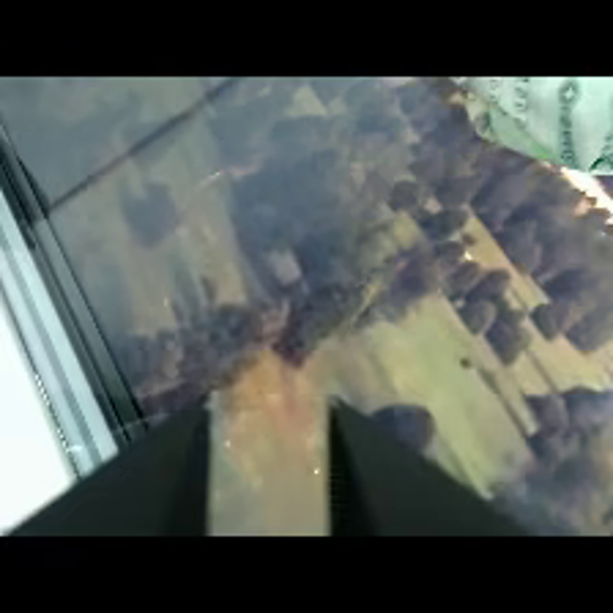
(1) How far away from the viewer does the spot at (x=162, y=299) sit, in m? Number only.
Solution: 0.547
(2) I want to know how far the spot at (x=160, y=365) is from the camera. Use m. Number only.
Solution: 0.526
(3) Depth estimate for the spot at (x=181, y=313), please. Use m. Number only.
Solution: 0.537
